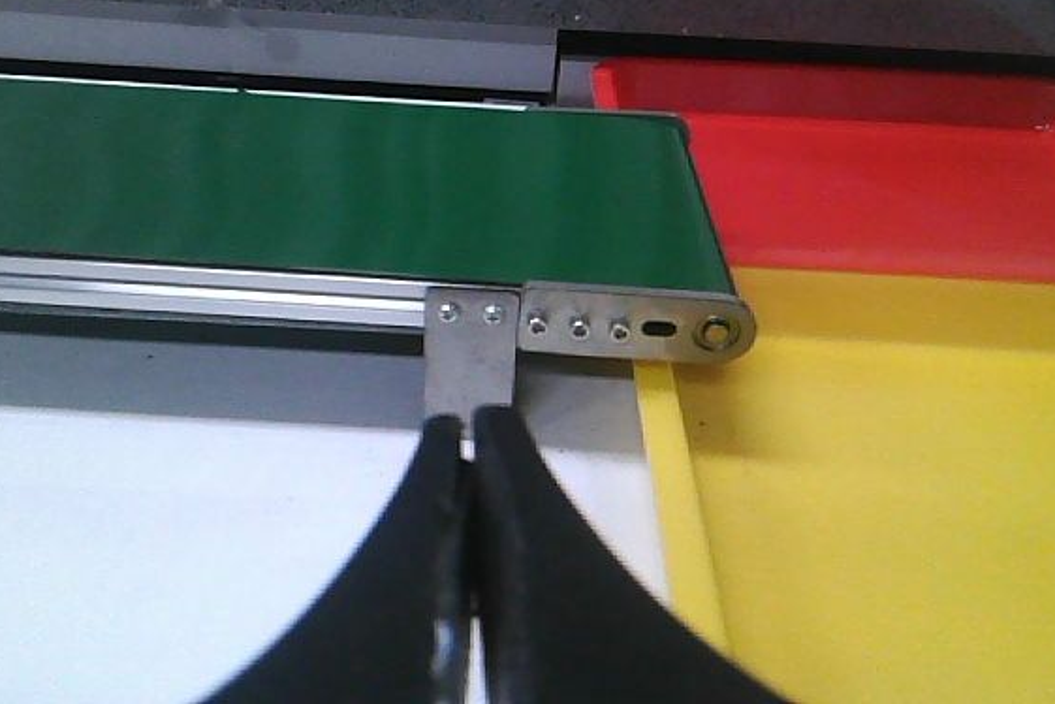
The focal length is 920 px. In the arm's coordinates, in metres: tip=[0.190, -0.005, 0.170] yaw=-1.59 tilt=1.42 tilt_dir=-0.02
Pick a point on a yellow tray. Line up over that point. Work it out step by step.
Yellow tray: pixel (866, 479)
Spot straight below the gripper: below the picture
Offset right in the picture ≈ 0.143 m
Offset up in the picture ≈ 0.167 m
Picture right, in the arm's axes = (cos(yaw), sin(yaw)) = (cos(-1.59), sin(-1.59)) = (-0.019, -1.000)
Picture up, in the arm's axes = (-sin(yaw), cos(yaw)) = (1.000, -0.019)
Move = offset right * picture right + offset up * picture up = 0.143 * (-0.019, -1.000) + 0.167 * (1.000, -0.019) = (0.164, -0.146) m
Goal = tip + move = (0.190, -0.005) + (0.164, -0.146) = (0.354, -0.151) m
Distance to move = sqrt(0.164^2 + (-0.146)^2) = 0.220 m
Lined up to begin with (within 0.02 m)? 0.220 >= 0.02, so no
